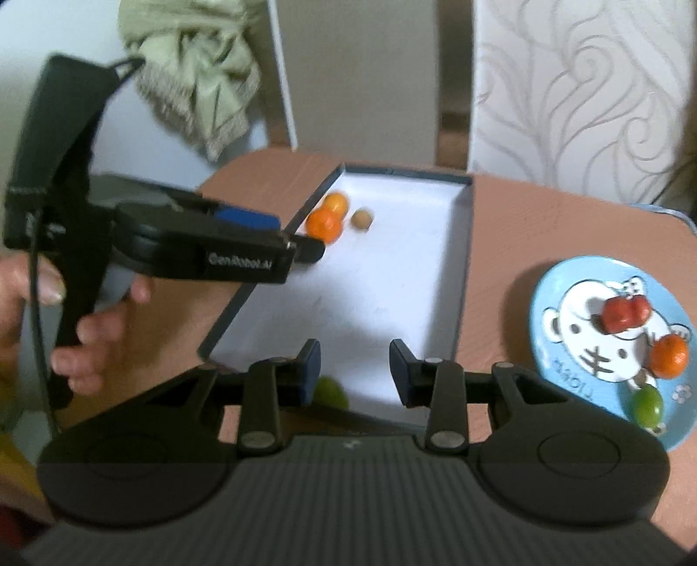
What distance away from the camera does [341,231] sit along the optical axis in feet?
1.110

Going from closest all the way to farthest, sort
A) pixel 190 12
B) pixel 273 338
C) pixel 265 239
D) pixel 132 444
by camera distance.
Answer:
pixel 132 444, pixel 265 239, pixel 273 338, pixel 190 12

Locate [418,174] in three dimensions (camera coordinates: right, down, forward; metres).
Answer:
(0.080, -0.116, 0.382)

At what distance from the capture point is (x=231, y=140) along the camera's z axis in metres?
0.549

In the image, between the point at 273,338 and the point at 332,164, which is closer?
the point at 273,338

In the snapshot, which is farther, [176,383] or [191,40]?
[191,40]

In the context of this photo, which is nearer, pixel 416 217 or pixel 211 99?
pixel 416 217

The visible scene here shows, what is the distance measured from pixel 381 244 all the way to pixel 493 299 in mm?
130

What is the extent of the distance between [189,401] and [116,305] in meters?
0.118

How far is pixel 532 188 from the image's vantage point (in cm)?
41.5

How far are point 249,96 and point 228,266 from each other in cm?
52.1

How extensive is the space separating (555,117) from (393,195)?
335 mm

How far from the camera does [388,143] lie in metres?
0.534

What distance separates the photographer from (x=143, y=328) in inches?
10.96

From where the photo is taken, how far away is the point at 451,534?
0.106 ft

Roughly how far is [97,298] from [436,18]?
50.8 cm

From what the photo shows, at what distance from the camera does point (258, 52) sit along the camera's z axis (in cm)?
47.7

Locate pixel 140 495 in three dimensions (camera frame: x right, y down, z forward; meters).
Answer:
(-0.035, 0.037, 0.034)

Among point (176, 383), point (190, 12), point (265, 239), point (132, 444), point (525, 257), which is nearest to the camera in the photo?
point (132, 444)

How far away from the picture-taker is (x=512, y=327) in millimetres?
250

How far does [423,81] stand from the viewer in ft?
1.431

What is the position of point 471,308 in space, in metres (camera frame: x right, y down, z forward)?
(0.104, 0.035, 0.270)

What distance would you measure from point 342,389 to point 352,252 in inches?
5.99
